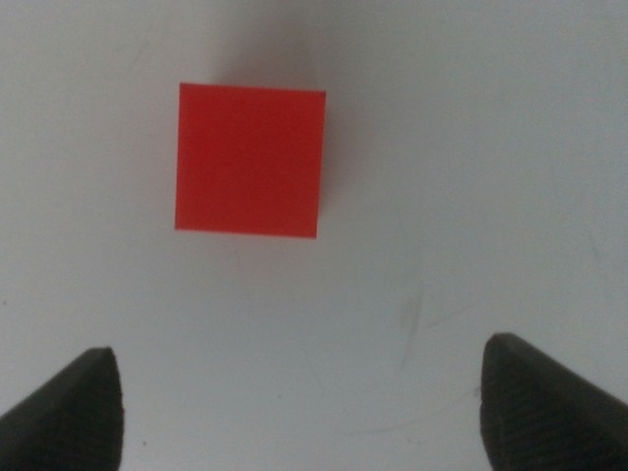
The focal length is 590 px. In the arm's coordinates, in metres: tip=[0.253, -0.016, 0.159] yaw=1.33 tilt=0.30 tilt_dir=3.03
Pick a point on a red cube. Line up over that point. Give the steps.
Red cube: pixel (249, 128)
Spot straight below the gripper: (315, 278)
Error right in the picture: about -0.018 m
Error up in the picture: about 0.058 m
Picture right, in the arm's axes = (cos(yaw), sin(yaw)) = (cos(1.33), sin(1.33)) = (0.238, 0.971)
Picture up, in the arm's axes = (-sin(yaw), cos(yaw)) = (-0.971, 0.238)
Move = error right * picture right + error up * picture up = -0.018 * (0.238, 0.971) + 0.058 * (-0.971, 0.238) = (-0.061, -0.004) m
Goal = tip + move = (0.253, -0.016) + (-0.061, -0.004) = (0.192, -0.020) m
Distance to move = sqrt((-0.061)^2 + (-0.004)^2) = 0.061 m
Lined up to begin with (within 0.02 m)? 0.061 >= 0.02, so no
